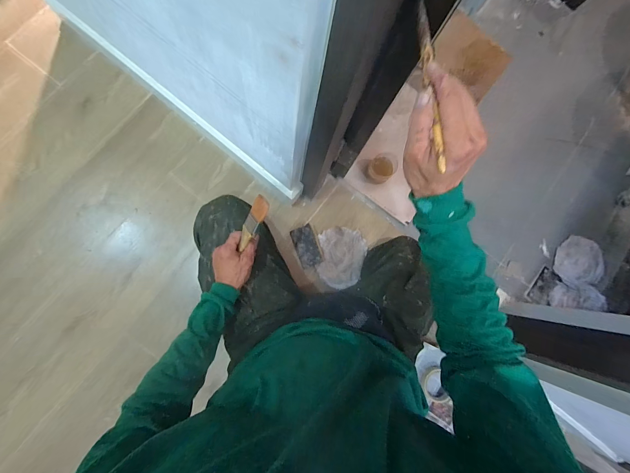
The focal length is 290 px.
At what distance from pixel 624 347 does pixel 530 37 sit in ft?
3.495

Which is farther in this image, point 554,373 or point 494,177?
point 494,177

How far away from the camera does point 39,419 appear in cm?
77.3

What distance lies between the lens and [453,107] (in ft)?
0.914

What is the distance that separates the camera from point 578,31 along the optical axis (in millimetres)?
1067

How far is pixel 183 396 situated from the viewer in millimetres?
441

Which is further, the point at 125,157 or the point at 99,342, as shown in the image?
the point at 125,157

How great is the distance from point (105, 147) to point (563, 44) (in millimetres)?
1619

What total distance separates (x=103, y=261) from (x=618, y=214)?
167.1cm

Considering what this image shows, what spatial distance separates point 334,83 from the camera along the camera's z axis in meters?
0.748

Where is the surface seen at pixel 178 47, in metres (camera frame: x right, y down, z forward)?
(-0.240, -0.330, 0.516)

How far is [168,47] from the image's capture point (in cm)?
54.5

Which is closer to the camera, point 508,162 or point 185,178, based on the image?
point 185,178

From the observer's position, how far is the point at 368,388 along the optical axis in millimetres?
438

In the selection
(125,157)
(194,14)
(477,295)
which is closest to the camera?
(477,295)

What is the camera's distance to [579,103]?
1.068 meters

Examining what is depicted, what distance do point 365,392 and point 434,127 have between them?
0.367m

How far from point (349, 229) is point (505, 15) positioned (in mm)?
967

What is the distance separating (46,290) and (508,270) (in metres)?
1.390

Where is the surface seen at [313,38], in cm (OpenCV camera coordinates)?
(-0.2, -20.4, 30.3)

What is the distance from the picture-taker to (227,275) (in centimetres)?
55.3

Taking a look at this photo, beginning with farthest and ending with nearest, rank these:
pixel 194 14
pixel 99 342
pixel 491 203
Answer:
pixel 491 203
pixel 99 342
pixel 194 14

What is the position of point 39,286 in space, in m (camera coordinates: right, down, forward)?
(-0.759, 0.137, 0.808)
